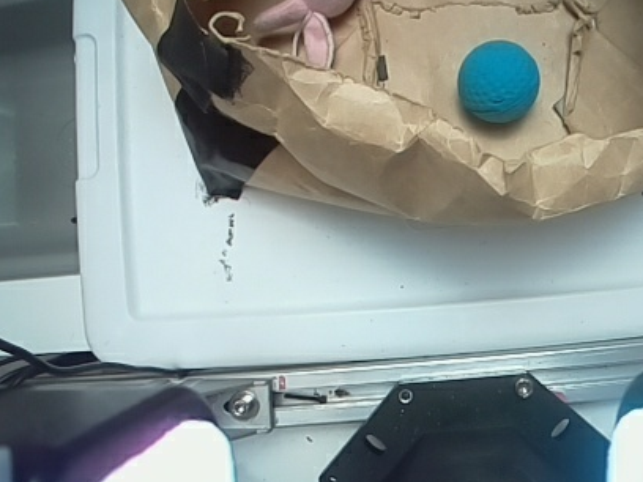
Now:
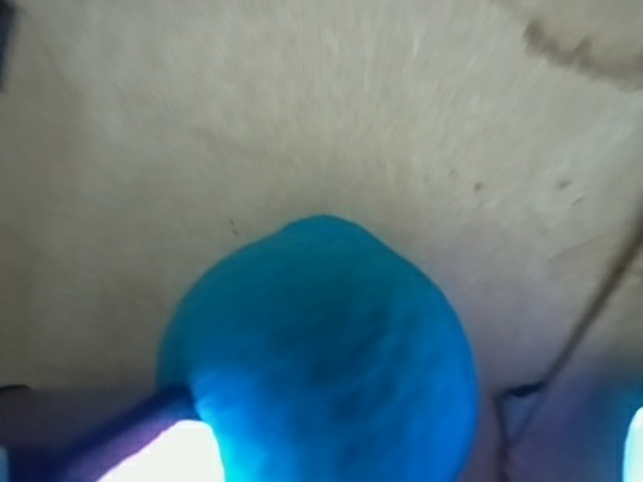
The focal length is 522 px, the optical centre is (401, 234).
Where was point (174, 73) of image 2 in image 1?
[430, 58]
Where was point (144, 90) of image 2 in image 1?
[425, 66]
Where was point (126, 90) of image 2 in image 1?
[420, 67]
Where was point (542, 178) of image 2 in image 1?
[536, 44]
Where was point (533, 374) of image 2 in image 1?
[558, 96]
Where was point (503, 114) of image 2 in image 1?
[518, 33]
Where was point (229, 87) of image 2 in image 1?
[445, 56]
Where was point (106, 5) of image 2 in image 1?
[406, 49]
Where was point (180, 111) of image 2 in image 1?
[436, 67]
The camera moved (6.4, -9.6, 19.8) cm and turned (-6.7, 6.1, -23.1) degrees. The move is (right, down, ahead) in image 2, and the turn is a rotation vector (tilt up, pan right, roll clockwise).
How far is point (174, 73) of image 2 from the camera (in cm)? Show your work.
Match in image 1: (430, 58)
Lens distortion: small
Corrected for the turn = (430, 58) rotated by (6.7, -6.1, 23.1) degrees = (458, 6)
Parallax in x = 458 - 174 = 284 px
Pixels from centre = 458 - 401 = 57 px
Depth = (focal length * move right - pixels from centre * move ahead) / parallax = (522 * 6.4 - 57 * 19.8) / 284 = (3340.8 - 1128.6) / 284 = 2212.2 / 284 = 7.8 cm
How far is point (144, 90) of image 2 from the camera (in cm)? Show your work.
Match in image 1: (425, 66)
Lens distortion: too large to triangulate
Estimated depth: about 7.6 cm
